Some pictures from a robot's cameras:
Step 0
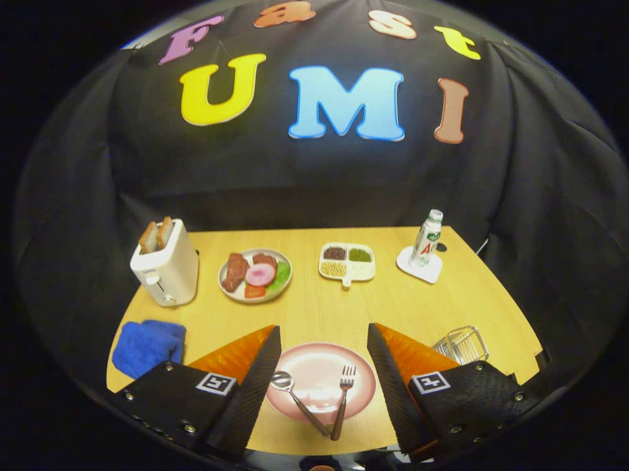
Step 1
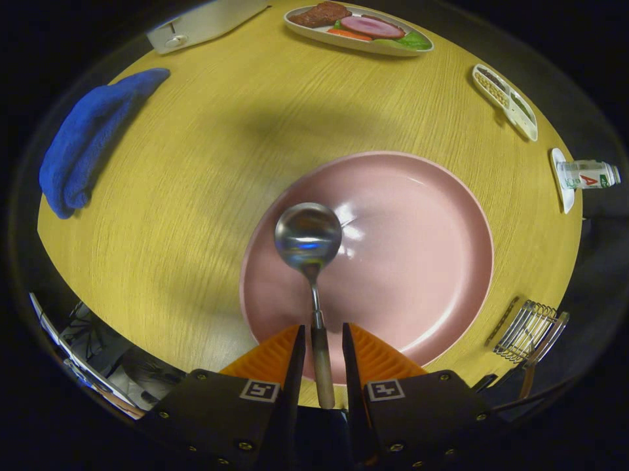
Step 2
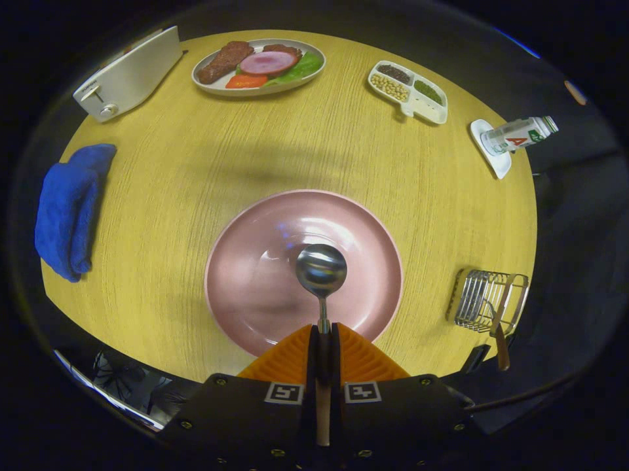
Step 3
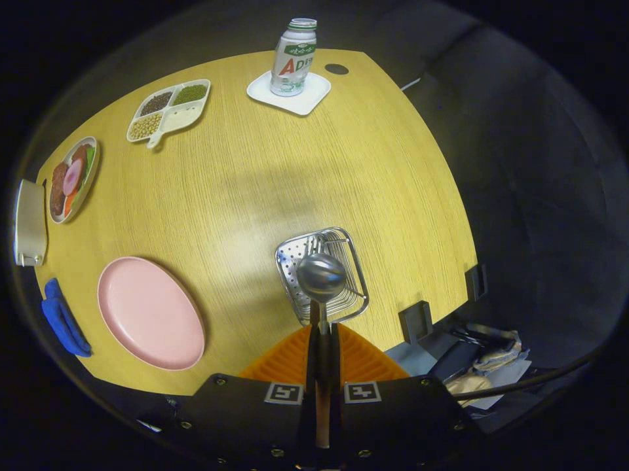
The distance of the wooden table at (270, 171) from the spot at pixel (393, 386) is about 32cm.
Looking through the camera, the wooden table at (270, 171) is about 30cm away.
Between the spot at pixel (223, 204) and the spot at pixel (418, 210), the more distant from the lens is the spot at pixel (418, 210).
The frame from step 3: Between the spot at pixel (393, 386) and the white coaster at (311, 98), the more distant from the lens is the white coaster at (311, 98).
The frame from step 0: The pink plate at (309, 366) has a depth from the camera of 31cm.
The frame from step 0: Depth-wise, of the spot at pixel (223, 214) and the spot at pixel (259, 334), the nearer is the spot at pixel (259, 334).
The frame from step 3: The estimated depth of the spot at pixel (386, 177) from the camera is 34cm.
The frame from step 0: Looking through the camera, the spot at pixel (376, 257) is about 63cm away.
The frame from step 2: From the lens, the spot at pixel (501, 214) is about 31cm away.
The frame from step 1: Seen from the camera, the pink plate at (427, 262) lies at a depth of 16cm.
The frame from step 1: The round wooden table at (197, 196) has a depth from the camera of 15cm.
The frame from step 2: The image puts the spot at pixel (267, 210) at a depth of 21cm.
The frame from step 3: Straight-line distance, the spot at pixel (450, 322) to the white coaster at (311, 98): 150cm.
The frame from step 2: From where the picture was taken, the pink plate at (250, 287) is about 21cm away.
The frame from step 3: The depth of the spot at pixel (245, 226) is 29cm.
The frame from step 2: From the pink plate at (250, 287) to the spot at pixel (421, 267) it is 22cm.
